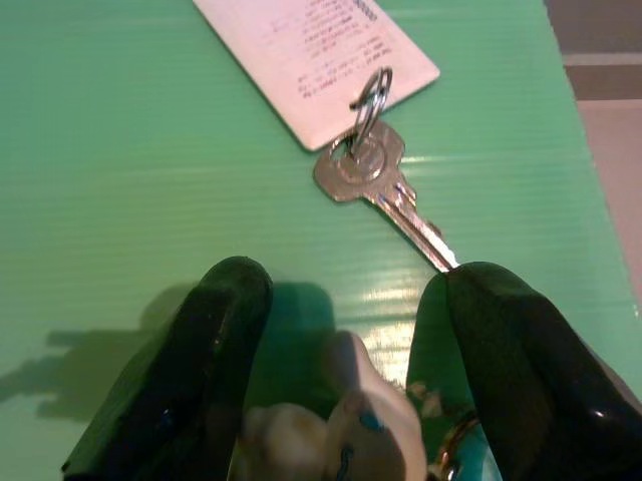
(1) Find a white tag. Give the pixel, then the depth in cm.
Solution: (312, 49), 14 centimetres
(2) Depth to the surface at (397, 238), please. Use cm. Round it.
Solution: 12 centimetres
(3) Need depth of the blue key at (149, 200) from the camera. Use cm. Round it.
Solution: not in this picture
(4) What is the distance between the camera and the silver key? Use cm. Round it.
Solution: 12 centimetres
(5) how far away is the surface at (301, 263) from the camera in this shot
Use cm. Round it.
Solution: 12 centimetres
